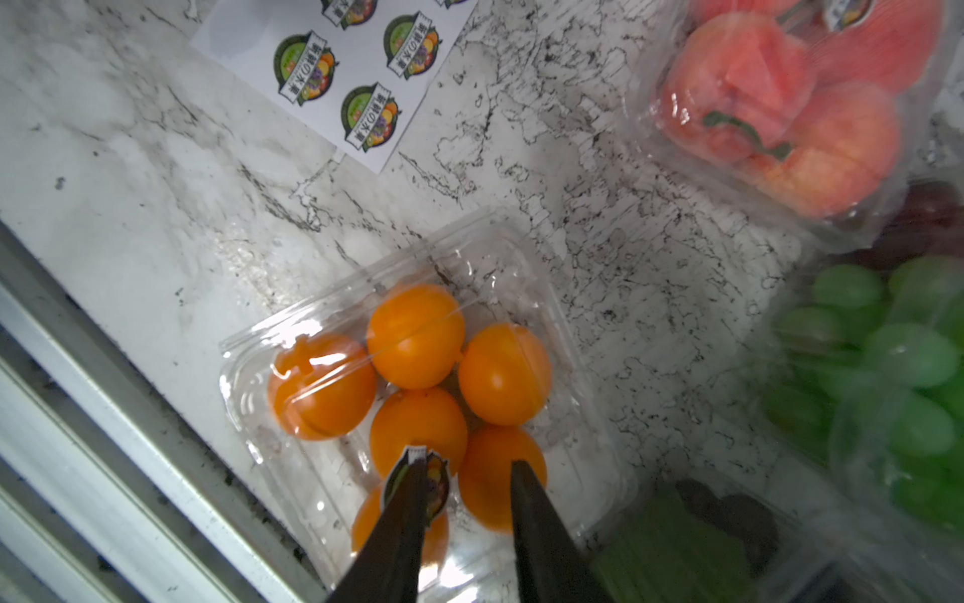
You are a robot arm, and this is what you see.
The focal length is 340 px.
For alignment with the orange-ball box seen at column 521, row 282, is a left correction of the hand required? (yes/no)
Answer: No.
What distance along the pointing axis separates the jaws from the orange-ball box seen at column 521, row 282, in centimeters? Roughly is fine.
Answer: 6 cm.
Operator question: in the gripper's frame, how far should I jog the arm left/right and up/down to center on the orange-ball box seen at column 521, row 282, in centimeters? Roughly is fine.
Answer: Right 2 cm, up 3 cm.
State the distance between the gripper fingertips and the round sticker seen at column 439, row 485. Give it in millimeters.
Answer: 10 mm.
